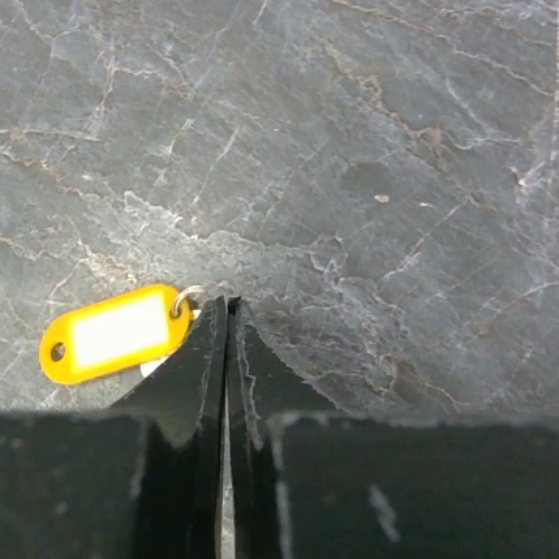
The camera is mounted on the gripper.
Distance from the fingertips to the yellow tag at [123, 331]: 0.03 m.
